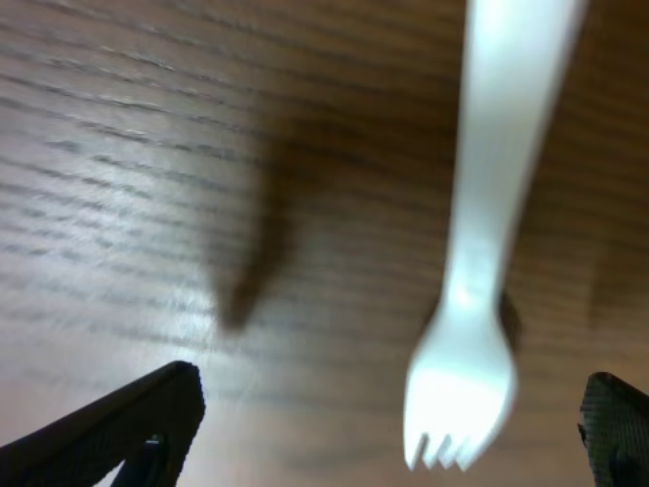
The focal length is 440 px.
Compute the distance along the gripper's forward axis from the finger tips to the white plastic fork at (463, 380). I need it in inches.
0.5 in more.

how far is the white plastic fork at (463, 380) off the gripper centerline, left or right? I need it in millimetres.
Looks like 18 mm to the right.

